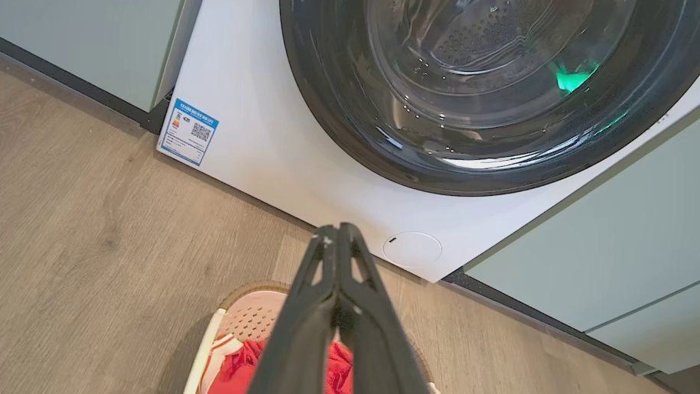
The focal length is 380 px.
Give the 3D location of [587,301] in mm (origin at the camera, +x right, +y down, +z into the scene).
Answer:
(524, 231, 825)

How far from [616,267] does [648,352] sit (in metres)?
0.458

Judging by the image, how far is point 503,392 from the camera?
76.0cm

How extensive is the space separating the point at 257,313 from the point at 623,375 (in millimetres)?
1130

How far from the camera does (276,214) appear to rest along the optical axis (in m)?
0.703

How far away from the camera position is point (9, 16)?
1.592 feet

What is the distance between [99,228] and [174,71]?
24.5 cm

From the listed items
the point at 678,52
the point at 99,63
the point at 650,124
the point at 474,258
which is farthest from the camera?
the point at 474,258

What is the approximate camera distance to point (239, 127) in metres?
0.561

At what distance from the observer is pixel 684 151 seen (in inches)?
21.10

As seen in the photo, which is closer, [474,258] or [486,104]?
[486,104]

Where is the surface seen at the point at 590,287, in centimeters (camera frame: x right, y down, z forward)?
(50.8, 19.1, 78.6)

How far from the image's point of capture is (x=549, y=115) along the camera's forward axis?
488mm

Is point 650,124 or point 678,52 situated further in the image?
point 650,124

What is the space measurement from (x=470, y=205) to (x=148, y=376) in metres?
0.517

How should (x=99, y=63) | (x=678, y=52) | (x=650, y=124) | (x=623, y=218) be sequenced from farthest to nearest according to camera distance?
(x=623, y=218) > (x=99, y=63) > (x=650, y=124) > (x=678, y=52)

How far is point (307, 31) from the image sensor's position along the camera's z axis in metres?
0.426

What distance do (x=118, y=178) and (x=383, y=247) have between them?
1.544 feet

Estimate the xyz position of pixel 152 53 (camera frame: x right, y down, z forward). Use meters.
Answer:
(-0.273, -0.200, 0.506)

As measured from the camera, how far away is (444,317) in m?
0.795

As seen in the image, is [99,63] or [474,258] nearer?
[99,63]

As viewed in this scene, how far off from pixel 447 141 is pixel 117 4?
47.1 cm

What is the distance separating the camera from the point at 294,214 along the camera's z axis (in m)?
0.686
